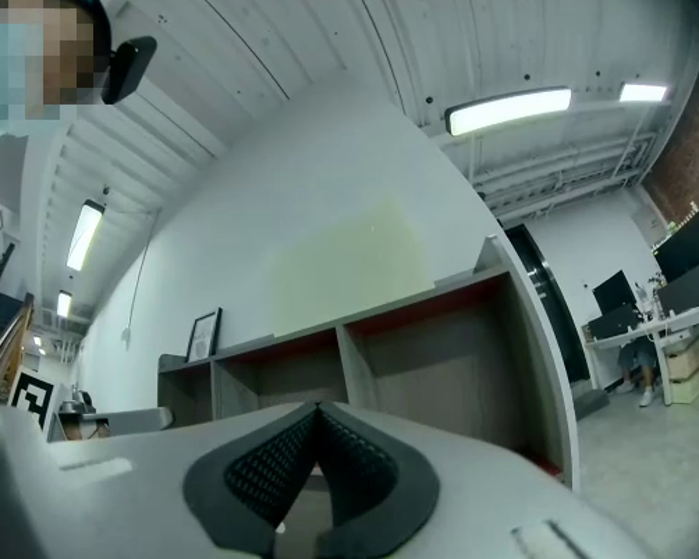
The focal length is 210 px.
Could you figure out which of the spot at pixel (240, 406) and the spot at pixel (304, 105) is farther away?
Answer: The spot at pixel (304, 105).
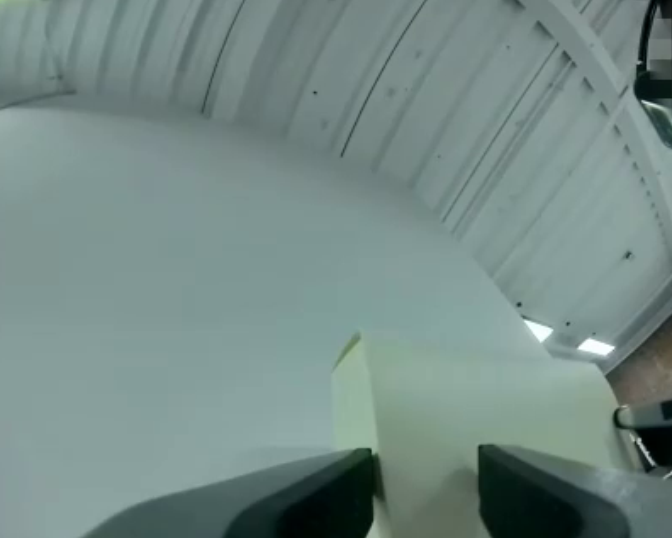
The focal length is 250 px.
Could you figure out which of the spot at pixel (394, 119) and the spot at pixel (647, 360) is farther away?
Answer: The spot at pixel (647, 360).
